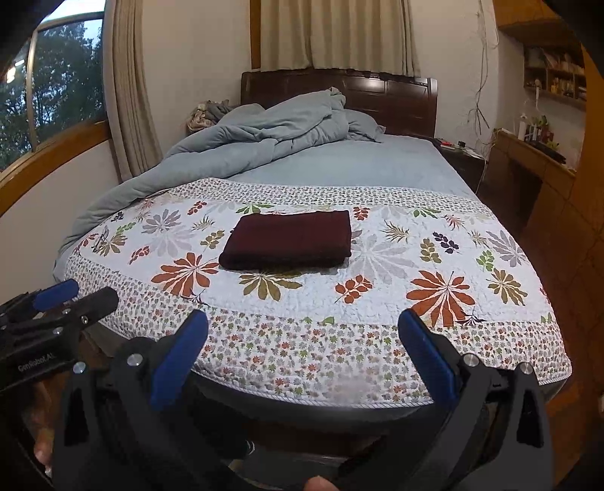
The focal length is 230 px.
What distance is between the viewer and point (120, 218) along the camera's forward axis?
0.733 meters

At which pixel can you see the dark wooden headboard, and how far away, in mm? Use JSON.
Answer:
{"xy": [396, 98], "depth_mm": 1564}

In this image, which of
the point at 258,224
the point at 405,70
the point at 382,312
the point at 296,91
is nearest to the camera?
the point at 382,312

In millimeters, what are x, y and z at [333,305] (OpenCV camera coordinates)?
(59, 113, 451)

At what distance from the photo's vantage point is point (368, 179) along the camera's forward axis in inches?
37.82

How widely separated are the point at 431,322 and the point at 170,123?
89.08 inches

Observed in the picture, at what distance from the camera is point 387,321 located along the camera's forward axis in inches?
16.17

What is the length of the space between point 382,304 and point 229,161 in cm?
95.5

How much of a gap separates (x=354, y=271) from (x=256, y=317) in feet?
0.785

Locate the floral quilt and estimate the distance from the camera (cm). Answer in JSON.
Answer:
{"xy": [378, 295], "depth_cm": 46.3}

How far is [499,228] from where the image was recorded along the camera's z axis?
0.618 m

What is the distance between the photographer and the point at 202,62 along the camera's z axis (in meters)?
1.596

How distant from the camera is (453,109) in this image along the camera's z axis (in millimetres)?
1536

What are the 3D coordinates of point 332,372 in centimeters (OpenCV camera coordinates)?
(4.9, 20.8, 34.8)

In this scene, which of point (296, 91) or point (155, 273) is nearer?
point (155, 273)

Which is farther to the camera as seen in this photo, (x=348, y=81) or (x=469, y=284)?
(x=348, y=81)

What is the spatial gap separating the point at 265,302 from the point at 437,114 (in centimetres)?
219.2

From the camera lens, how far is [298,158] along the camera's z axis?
47.75 inches

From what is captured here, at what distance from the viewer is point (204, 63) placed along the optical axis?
1608 millimetres
